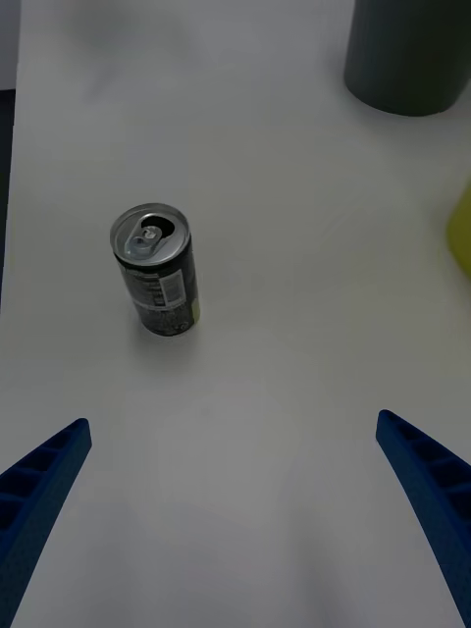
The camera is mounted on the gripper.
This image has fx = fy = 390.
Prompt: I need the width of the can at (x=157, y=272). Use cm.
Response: 5 cm

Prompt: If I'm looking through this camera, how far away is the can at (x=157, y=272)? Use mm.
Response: 242 mm

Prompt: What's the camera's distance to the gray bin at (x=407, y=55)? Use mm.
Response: 423 mm

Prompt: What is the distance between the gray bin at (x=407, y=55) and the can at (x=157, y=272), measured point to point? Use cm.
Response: 40 cm

